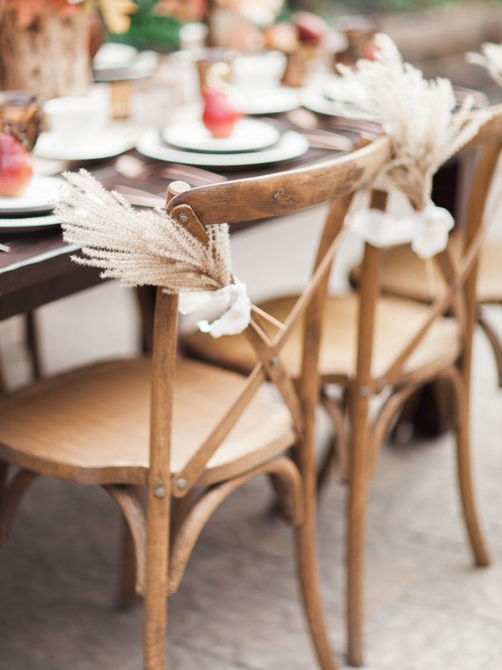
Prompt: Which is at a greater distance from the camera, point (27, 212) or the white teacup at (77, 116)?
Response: I think the white teacup at (77, 116).

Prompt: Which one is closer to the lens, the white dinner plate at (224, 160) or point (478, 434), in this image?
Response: Going with the white dinner plate at (224, 160).

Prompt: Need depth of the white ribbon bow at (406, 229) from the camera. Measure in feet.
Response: Its depth is about 6.8 feet.

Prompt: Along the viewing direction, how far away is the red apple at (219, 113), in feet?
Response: About 7.5 feet.

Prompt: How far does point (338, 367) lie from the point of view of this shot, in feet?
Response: I'd estimate 7.4 feet.

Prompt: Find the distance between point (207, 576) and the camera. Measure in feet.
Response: I'd say 8.2 feet.

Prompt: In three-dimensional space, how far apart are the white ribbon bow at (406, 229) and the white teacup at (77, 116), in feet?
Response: My estimate is 1.9 feet.

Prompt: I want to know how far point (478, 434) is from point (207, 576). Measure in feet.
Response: About 2.6 feet, straight-line.

